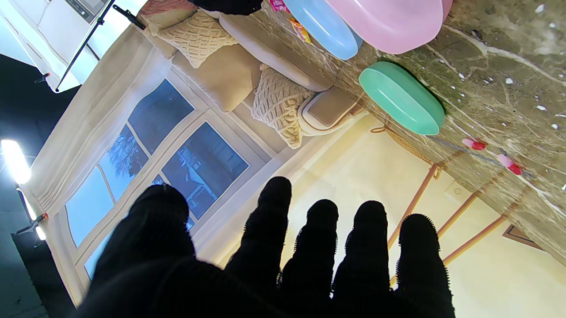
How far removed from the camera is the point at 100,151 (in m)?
0.86

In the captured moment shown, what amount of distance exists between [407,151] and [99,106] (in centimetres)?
107.8

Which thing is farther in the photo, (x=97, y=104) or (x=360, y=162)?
(x=97, y=104)

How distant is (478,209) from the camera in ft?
1.63

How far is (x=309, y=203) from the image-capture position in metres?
0.58

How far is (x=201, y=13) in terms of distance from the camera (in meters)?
0.83

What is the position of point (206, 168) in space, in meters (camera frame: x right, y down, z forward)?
(-0.235, 0.018, 0.711)

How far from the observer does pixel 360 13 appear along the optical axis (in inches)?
9.25

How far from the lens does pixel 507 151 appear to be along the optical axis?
27.0 centimetres

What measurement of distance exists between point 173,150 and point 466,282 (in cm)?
81.6

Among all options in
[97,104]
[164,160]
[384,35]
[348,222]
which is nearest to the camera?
[384,35]

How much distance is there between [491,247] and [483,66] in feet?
1.49

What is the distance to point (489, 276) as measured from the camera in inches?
18.33

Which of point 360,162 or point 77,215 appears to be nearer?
point 360,162

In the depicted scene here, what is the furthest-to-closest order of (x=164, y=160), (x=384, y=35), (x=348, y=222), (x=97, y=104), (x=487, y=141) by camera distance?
(x=97, y=104), (x=164, y=160), (x=348, y=222), (x=487, y=141), (x=384, y=35)

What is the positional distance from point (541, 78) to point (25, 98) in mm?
3914

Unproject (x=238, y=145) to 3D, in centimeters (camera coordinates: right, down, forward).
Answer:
(-13.9, -5.0, 70.0)

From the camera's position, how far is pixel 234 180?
2.212ft

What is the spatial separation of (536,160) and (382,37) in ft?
0.66

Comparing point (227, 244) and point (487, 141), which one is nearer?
point (487, 141)

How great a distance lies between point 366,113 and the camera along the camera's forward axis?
0.60 meters

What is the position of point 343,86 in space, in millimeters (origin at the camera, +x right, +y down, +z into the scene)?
(136, -182, 576)

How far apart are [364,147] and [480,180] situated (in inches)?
9.27
